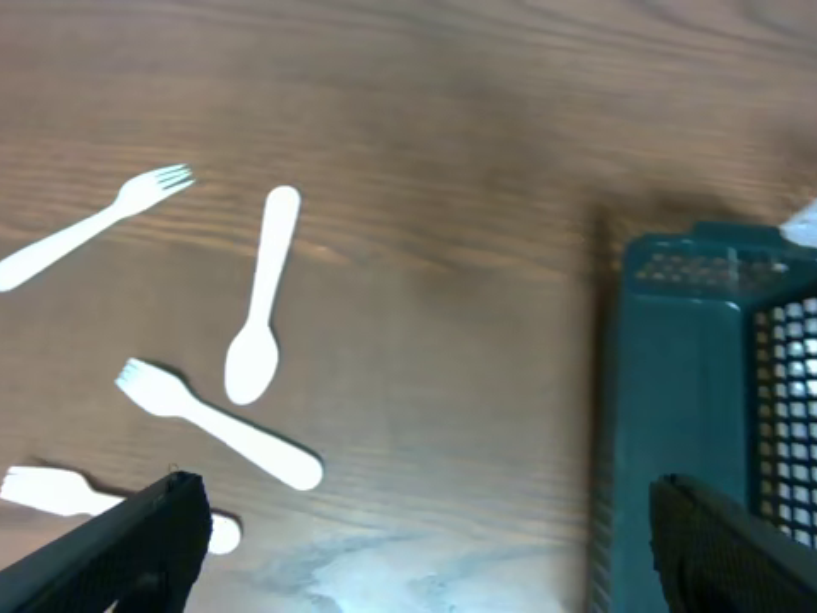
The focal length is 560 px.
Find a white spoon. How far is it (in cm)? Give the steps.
Location: (252, 351)
Edges: (241, 403), (294, 190)
Span in the image = sqrt((294 - 241)^2 + (403 - 190)^2) = 219 px
Actual span ≈ 16.1 cm
Distance from the camera = focal length * actual span / span in the image = 560 * 16.1 / 219 = 41.2 cm
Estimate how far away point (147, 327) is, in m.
0.396
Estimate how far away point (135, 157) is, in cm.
42.4
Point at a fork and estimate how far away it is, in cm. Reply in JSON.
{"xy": [169, 179], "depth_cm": 41.8}
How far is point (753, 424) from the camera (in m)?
0.377
